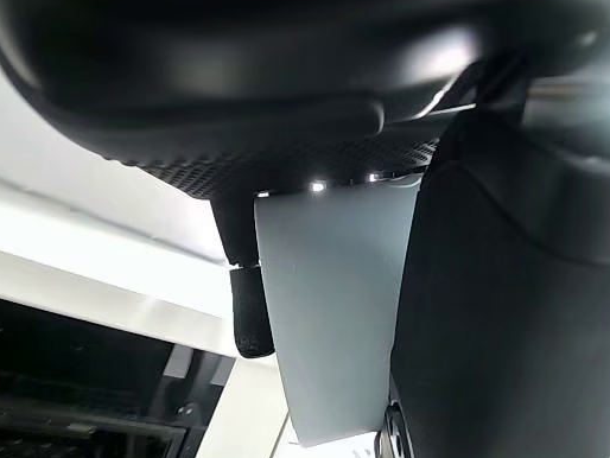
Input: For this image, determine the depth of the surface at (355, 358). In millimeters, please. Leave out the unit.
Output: 86
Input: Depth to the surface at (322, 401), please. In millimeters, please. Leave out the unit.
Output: 88
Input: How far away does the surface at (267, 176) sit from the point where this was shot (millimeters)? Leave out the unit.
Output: 85
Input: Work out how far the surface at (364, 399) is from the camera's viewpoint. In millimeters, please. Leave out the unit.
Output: 86
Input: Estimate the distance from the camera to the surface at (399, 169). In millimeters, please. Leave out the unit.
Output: 86
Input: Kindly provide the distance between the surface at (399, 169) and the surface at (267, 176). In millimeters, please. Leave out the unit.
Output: 31
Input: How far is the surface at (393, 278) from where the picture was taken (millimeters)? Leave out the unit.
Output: 87
